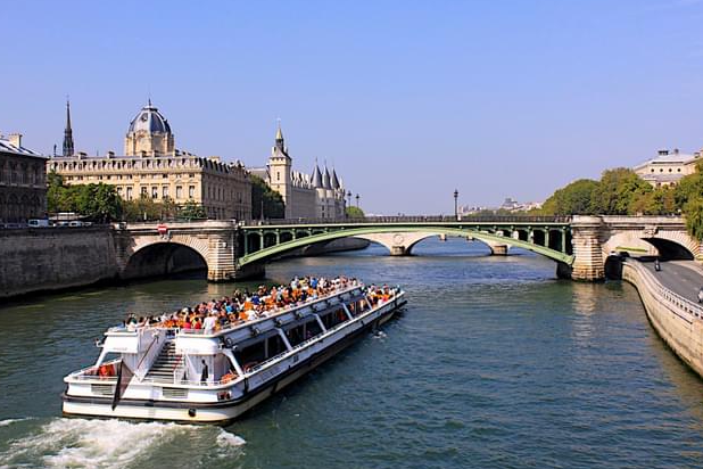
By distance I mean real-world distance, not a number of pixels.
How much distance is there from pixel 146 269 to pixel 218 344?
180 ft

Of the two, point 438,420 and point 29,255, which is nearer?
point 438,420

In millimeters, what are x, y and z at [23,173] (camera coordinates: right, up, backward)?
(-30682, 5690, -69142)

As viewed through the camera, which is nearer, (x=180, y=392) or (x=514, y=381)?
(x=180, y=392)

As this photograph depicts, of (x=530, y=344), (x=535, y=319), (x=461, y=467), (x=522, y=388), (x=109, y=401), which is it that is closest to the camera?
(x=461, y=467)

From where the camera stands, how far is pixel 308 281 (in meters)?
45.4

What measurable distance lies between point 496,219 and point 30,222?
144ft

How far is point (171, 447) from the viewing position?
71.8ft

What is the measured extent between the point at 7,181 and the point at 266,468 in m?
55.1

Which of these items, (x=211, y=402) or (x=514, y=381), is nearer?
(x=211, y=402)

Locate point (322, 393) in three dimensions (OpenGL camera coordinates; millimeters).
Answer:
(-1119, -6130, -28489)

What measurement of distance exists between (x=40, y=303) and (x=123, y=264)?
18.4 metres

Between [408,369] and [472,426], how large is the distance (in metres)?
8.42

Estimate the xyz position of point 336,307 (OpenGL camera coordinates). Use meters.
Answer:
(-0.81, -3.88, -38.99)

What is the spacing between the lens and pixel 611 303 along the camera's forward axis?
51.9 meters

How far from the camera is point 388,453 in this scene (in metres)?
21.8

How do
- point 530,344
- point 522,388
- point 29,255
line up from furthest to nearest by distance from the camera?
point 29,255 → point 530,344 → point 522,388

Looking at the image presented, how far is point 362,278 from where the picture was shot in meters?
75.3

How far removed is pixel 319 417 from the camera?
25.3 meters

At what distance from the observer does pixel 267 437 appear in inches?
911

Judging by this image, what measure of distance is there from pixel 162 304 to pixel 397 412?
32454mm

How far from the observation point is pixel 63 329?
42.0m

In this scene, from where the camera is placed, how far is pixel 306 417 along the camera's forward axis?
25.3 m
